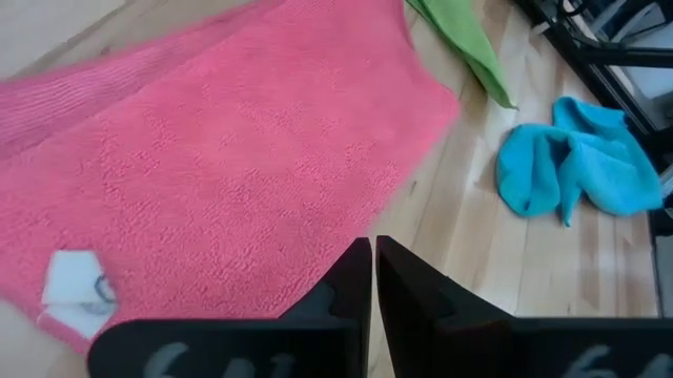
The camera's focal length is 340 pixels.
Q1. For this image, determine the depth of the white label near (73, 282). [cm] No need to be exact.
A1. About 14cm.

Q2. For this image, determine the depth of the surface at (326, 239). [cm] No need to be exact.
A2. About 21cm.

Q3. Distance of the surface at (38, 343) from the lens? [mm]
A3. About 128mm.

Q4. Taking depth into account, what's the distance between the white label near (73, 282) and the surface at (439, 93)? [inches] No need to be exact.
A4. About 12in.

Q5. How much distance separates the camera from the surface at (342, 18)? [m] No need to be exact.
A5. About 0.28m.

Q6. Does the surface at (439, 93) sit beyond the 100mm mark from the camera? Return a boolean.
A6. True

